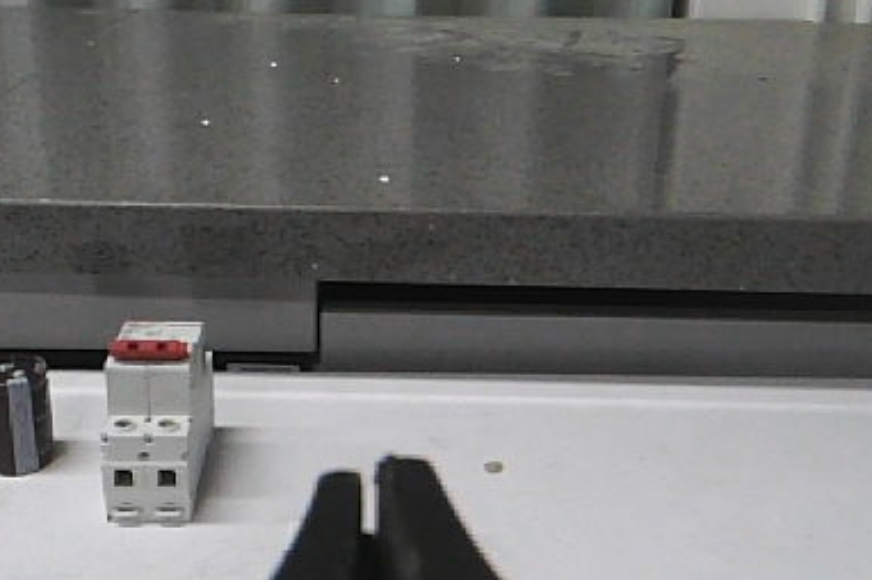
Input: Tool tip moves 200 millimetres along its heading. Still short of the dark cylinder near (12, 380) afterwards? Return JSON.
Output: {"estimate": true}
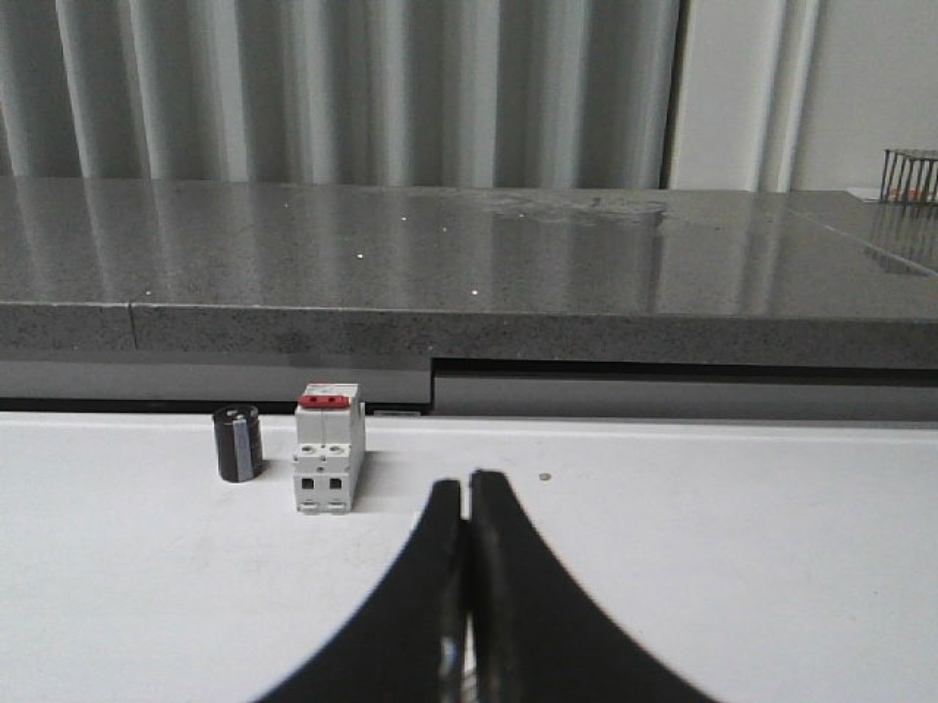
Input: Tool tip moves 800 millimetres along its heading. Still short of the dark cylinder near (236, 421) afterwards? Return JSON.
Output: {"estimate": false}
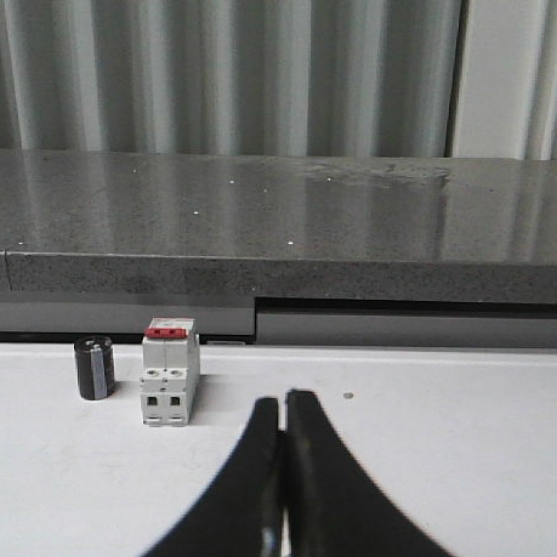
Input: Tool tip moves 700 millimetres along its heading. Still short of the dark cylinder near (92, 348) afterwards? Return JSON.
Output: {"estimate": false}
